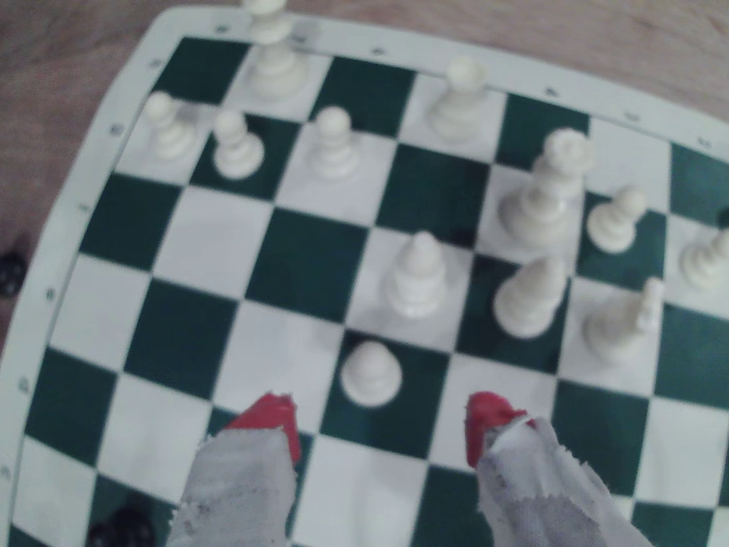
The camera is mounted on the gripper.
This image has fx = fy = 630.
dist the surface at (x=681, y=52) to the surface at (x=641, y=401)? 7.0 in.
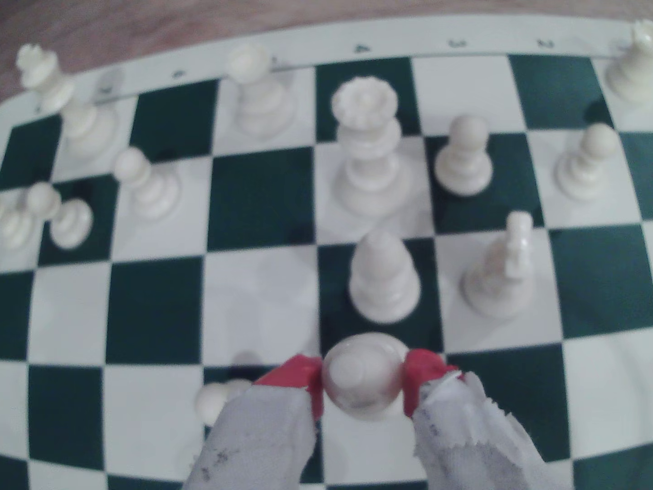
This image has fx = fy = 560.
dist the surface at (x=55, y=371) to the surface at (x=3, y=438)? 1.6 in.
